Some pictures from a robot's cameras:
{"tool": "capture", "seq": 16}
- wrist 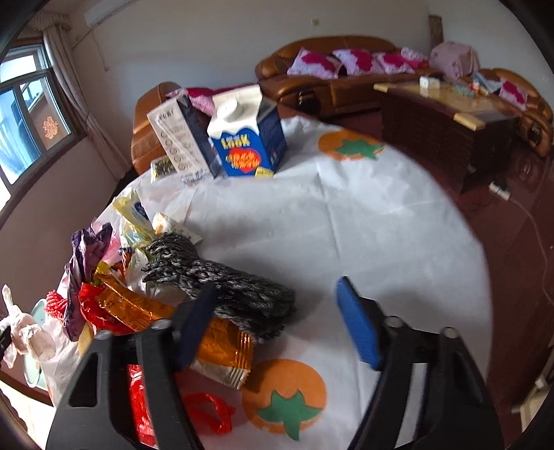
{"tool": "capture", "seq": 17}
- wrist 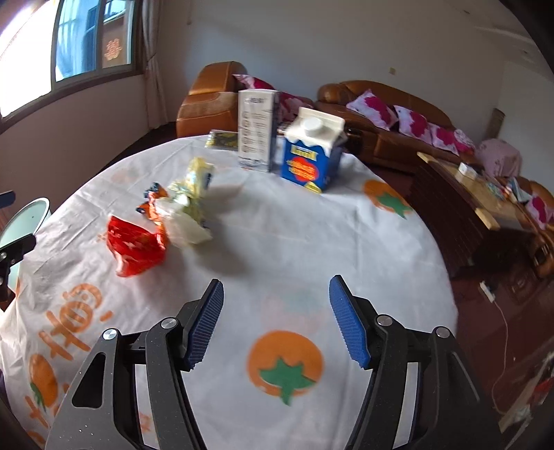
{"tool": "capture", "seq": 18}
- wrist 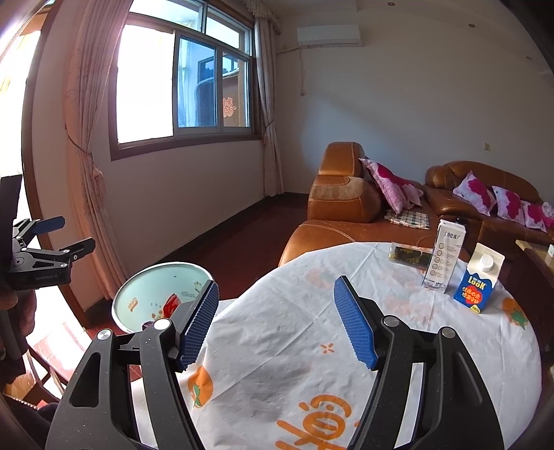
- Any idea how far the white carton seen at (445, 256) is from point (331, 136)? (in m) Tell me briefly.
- roughly 2.485 m
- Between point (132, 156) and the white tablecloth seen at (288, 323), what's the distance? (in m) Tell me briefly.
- Looks like 1.309 m.
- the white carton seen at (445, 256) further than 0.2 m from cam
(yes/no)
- yes
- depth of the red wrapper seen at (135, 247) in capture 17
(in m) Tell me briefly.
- Depth: 0.161 m.
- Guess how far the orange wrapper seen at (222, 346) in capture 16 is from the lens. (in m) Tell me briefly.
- About 0.119 m.
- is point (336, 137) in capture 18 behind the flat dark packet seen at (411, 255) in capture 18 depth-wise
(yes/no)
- yes
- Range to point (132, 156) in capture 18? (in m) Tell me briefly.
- 1.052 m, roughly.
